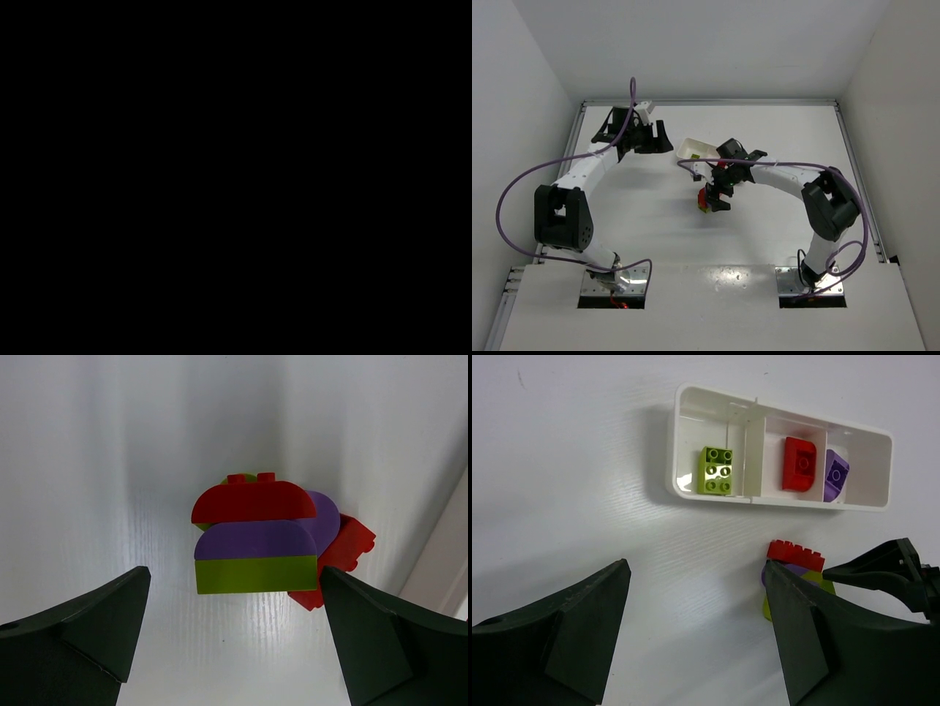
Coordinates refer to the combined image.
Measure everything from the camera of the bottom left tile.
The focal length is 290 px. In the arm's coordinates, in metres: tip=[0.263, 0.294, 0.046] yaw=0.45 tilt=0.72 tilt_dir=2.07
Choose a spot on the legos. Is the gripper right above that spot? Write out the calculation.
Legos: pixel (255, 552)
Where the gripper would land: (234, 575)
Error right in the image ≈ 0.011 m
Error up in the image ≈ 0.012 m
Image right, in the arm's axes = (cos(yaw), sin(yaw)) = (cos(0.45), sin(0.45)) = (0.900, 0.435)
Image up, in the arm's axes = (-sin(yaw), cos(yaw)) = (-0.435, 0.900)
Move = error right × image right + error up × image up = 0.011 × (0.900, 0.435) + 0.012 × (-0.435, 0.900) = (0.005, 0.016) m
Goal = tip + move = (0.263, 0.294) + (0.005, 0.016) = (0.268, 0.310) m
Distance to move = √(0.005² + 0.016²) = 0.017 m
Lined up (within 0.02 m)? 0.017 < 0.02, so yes
